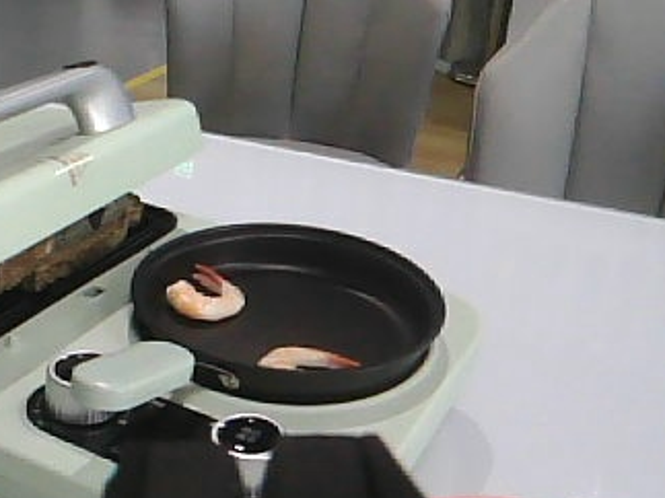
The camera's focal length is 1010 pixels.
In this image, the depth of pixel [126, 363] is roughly 16.3 inches.
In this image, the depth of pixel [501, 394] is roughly 24.1 inches.
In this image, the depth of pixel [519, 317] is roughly 27.6 inches.
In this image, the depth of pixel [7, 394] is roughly 17.7 inches.
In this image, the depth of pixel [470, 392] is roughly 24.1 inches.
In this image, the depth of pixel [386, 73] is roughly 68.7 inches.
